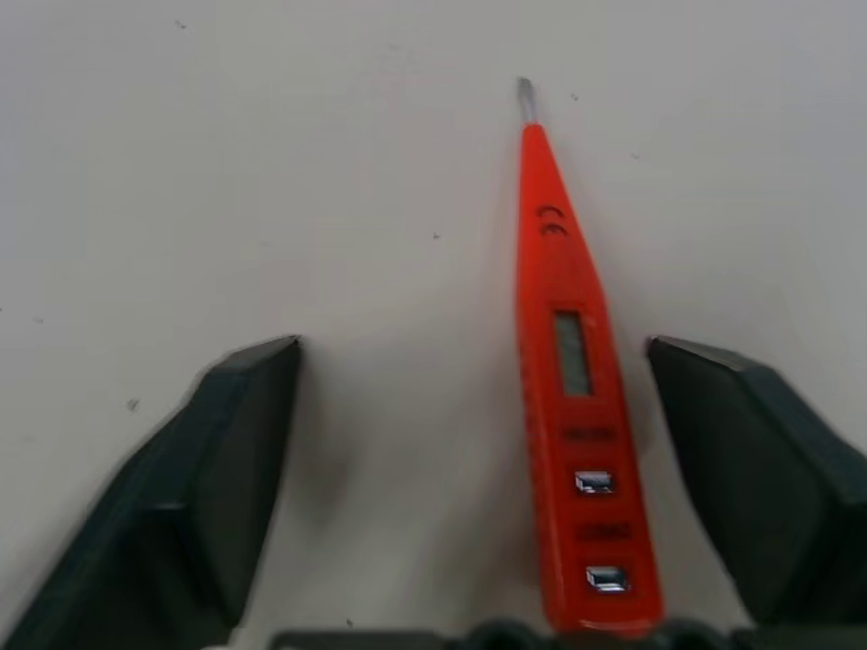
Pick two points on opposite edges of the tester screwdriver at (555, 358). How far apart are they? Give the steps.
Real size ~ 1.7 cm
Opposite edges: (520, 363), (614, 352)
Size in pixels = sqrt((614 - 520)**2 + (363 - 352)**2) = 95 px
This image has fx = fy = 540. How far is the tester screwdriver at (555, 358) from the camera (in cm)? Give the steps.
Depth = focal length * real size / size in pixels = 540 * 1.7 / 95 = 9.7 cm
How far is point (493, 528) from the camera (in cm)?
9.7
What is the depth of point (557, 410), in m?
0.09
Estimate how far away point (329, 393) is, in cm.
10.2
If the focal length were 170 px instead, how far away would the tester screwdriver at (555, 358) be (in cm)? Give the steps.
Depth = focal length * real size / size in pixels = 170 * 1.7 / 95 = 3.0 cm
